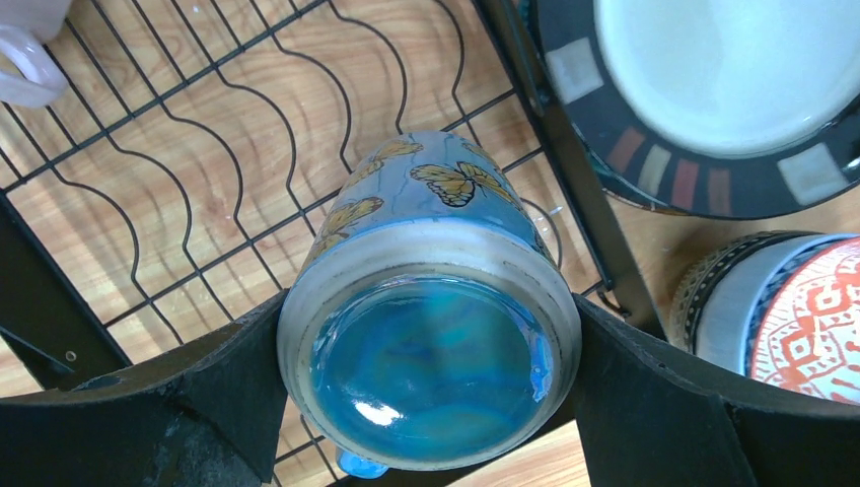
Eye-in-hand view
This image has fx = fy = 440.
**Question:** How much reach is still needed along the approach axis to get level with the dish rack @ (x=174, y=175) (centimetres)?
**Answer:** Approximately 12.0 centimetres

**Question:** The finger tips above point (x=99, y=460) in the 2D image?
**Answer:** Yes

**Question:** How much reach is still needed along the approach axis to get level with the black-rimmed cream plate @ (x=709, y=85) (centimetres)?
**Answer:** Approximately 12.9 centimetres

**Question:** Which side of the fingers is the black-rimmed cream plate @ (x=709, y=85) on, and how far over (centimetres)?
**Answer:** 14.3 centimetres to the right

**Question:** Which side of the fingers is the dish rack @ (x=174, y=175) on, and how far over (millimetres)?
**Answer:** 159 millimetres to the left

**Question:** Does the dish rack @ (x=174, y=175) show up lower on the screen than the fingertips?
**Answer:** No

